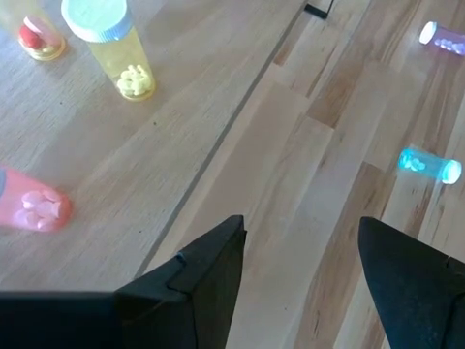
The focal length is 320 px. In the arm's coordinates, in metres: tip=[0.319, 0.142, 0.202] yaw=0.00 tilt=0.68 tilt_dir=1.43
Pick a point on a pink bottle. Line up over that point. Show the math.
Pink bottle: at (11, 200)
Where the gripper would land: (265, 265)
Gap right in the picture ≈ -0.115 m
Gap up in the picture ≈ 0.014 m
Picture right, in the arm's axes = (cos(yaw), sin(yaw)) = (cos(0.00), sin(0.00)) = (1.000, 0.000)
Picture up, in the arm's axes = (-sin(yaw), cos(yaw)) = (0.000, 1.000)
Move = gap right × picture right + gap up × picture up = -0.115 × (1.000, 0.000) + 0.014 × (0.000, 1.000) = (-0.115, 0.014) m
New position = tip + move = (0.319, 0.142) + (-0.115, 0.014) = (0.204, 0.156) m
Length of the move = √((-0.115)² + 0.014²) = 0.116 m
Lined up already (within 0.02 m)? 0.116 ≥ 0.02, so no
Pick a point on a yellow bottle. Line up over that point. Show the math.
Yellow bottle: at (99, 20)
Where the gripper would land: (265, 265)
Gap right in the picture ≈ -0.088 m
Gap up in the picture ≈ 0.089 m
Picture right, in the arm's axes = (cos(yaw), sin(yaw)) = (cos(0.00), sin(0.00)) = (1.000, 0.000)
Picture up, in the arm's axes = (-sin(yaw), cos(yaw)) = (0.000, 1.000)
Move = gap right × picture right + gap up × picture up = -0.088 × (1.000, 0.000) + 0.089 × (0.000, 1.000) = (-0.088, 0.089) m
New position = tip + move = (0.319, 0.142) + (-0.088, 0.089) = (0.231, 0.231) m
Length of the move = √((-0.088)² + 0.089²) = 0.125 m
Lined up already (within 0.02 m)? 0.125 ≥ 0.02, so no
